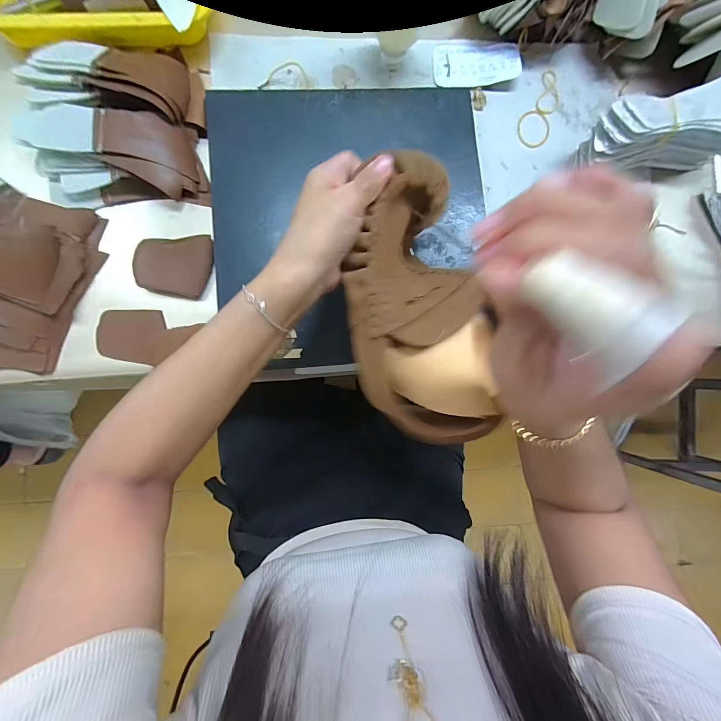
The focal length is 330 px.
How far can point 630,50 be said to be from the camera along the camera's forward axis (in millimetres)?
383

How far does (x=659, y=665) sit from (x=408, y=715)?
0.469 feet

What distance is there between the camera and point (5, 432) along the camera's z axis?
0.521 metres

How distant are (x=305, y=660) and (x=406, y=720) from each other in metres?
0.057

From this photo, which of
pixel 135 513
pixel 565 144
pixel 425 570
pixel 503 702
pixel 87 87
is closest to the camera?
pixel 503 702

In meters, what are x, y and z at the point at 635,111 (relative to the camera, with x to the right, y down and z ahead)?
(0.287, -0.260, 0.345)

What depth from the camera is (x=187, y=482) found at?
602mm

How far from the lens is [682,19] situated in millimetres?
368

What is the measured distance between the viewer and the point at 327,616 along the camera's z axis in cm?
20.7

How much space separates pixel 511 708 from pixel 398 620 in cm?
6.9

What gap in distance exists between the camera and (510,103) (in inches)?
16.03

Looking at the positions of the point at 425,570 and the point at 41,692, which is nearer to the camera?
the point at 41,692

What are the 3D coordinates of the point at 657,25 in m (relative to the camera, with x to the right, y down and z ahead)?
(0.326, -0.368, 0.362)

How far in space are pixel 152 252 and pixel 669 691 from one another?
525mm

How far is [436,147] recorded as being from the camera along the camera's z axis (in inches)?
14.48

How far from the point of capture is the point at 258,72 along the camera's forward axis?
0.385 metres

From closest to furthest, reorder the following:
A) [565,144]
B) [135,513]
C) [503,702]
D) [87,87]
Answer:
[503,702] < [135,513] < [87,87] < [565,144]

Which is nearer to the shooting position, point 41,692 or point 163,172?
point 41,692

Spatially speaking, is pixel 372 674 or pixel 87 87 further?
pixel 87 87

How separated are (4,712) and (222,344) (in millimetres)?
190

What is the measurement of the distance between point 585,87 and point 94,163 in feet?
1.896

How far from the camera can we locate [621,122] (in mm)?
345

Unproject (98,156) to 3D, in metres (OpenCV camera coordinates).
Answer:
(-0.268, -0.209, 0.337)
